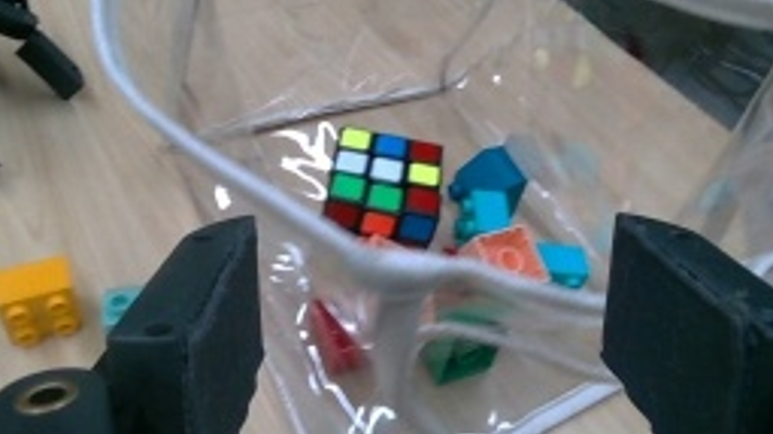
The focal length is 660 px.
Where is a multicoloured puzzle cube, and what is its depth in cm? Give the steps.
Pixel: (386, 171)
Edge pixels: (330, 175), (437, 197)
Span in the image = √((437 - 330)² + (197 - 175)²) = 109 px
True span ≈ 5.3 cm
Depth = focal length × true span / span in the image = 660 × 5.3 / 109 = 32.1 cm
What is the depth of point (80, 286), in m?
0.324
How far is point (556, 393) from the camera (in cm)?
32.6
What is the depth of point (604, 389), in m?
0.327
